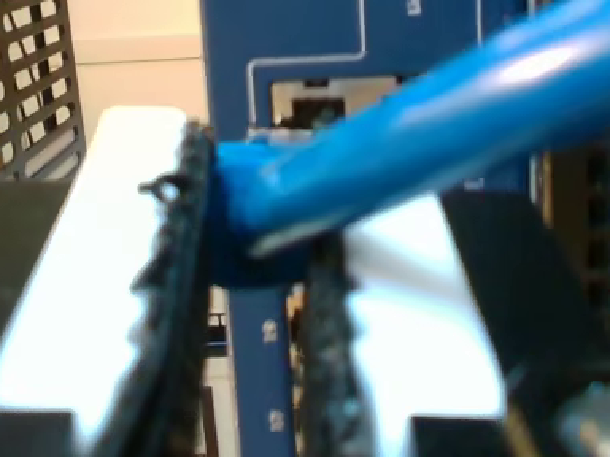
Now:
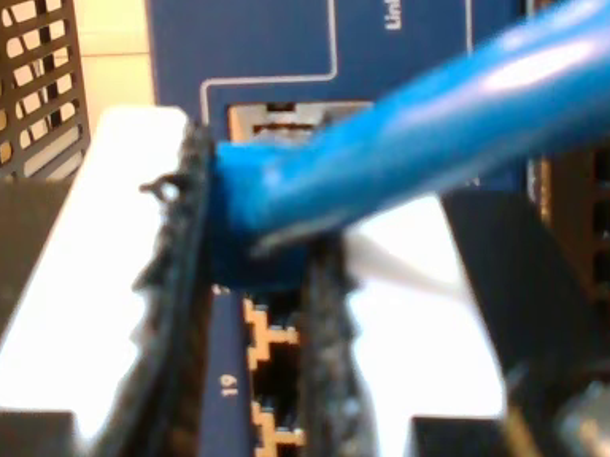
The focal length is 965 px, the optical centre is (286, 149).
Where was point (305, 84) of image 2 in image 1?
[338, 63]
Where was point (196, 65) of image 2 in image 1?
[241, 47]
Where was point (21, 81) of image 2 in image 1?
[21, 85]
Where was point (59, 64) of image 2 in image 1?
[54, 69]
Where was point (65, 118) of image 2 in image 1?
[61, 121]
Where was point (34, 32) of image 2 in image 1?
[30, 37]
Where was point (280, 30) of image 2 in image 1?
[316, 16]
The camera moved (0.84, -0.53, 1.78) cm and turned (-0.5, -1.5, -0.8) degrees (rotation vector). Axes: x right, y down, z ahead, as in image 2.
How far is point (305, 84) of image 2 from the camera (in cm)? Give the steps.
In image 1: (338, 63)
Lens distortion: small
With the camera's turn undone = (338, 63) rotated by (0.5, 1.5, 0.8) degrees = (365, 55)
Disparity in x = 365 - 305 = 60 px
Pixels from centre = 365 - 286 = 79 px
Depth = (focal length * move right - pixels from centre * move ahead) / disparity = (965 * 0.84 - 79 * 1.78) / 60 = (810.6 - 140.62) / 60 = 669.98 / 60 = 11.2 cm
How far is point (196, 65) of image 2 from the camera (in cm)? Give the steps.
In image 1: (241, 47)
Lens distortion: small
With the camera's turn undone = (241, 47) rotated by (0.5, 1.5, 0.8) degrees = (268, 38)
Disparity in x = 268 - 196 = 72 px
Pixels from centre = 268 - 286 = -18 px
Depth = (focal length * move right - pixels from centre * move ahead) / disparity = (965 * 0.84 - (-18) * 1.78) / 72 = (810.6 - (-32.04)) / 72 = 842.64 / 72 = 11.7 cm
